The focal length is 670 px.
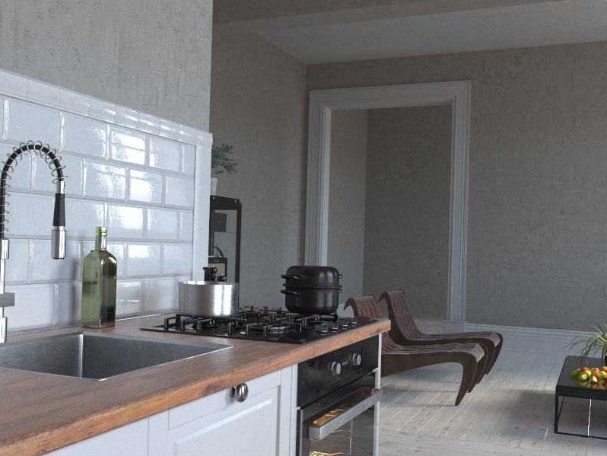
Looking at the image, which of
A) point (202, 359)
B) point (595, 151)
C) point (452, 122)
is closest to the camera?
point (202, 359)

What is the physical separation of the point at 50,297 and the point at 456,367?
16.3 feet

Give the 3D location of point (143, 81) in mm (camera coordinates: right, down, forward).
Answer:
(-535, -488, 2286)

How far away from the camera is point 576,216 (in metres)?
6.93

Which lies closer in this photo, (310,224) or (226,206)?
(226,206)

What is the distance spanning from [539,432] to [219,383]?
3344 millimetres

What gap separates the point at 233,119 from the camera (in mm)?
6729

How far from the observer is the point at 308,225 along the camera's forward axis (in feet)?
26.8

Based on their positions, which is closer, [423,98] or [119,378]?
[119,378]

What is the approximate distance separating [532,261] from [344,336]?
5.71 metres

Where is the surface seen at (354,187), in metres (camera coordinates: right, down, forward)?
(0.76, -0.60, 9.96)

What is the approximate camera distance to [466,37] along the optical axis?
6979mm

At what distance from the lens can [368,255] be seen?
1032 centimetres

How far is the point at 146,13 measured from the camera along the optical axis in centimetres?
230

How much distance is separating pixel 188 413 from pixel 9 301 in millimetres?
636

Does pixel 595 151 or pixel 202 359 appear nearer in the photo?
pixel 202 359

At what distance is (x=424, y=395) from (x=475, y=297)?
8.48 feet

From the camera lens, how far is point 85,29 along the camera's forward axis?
2038mm

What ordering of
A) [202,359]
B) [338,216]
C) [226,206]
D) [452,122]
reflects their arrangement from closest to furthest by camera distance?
[202,359]
[226,206]
[452,122]
[338,216]

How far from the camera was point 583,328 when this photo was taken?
686cm

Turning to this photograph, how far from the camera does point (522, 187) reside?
7.17 m

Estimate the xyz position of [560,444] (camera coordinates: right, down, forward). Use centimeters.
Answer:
(147, 124, 378)

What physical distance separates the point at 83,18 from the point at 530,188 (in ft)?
19.6
